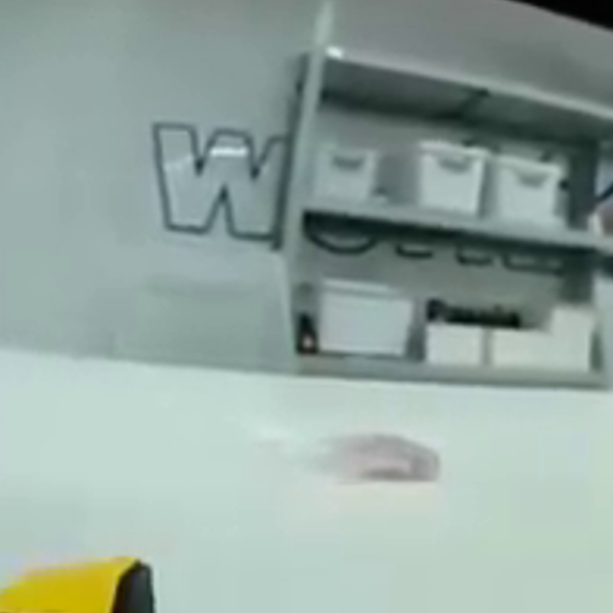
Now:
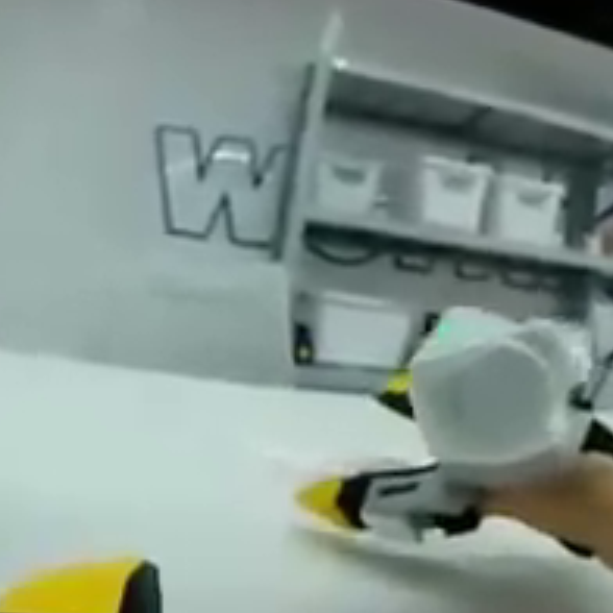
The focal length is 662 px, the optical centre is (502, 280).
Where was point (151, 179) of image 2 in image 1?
[149, 176]
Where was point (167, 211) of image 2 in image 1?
[166, 207]
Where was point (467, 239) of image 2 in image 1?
[467, 223]
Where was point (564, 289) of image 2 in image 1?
[567, 269]
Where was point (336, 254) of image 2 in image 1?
[336, 243]
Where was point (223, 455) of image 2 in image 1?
[226, 444]
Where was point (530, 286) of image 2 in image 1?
[532, 268]
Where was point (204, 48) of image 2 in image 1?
[198, 42]
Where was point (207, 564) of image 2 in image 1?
[210, 551]
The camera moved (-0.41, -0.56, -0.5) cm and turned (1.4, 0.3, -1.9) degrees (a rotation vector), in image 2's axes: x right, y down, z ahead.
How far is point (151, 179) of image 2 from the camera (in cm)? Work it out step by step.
In image 1: (149, 176)
Lens distortion: too large to triangulate
Depth by eye: about 312.1 cm
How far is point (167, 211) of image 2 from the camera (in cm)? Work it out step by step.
In image 1: (166, 207)
Lens distortion: too large to triangulate
Depth by eye: about 316.4 cm
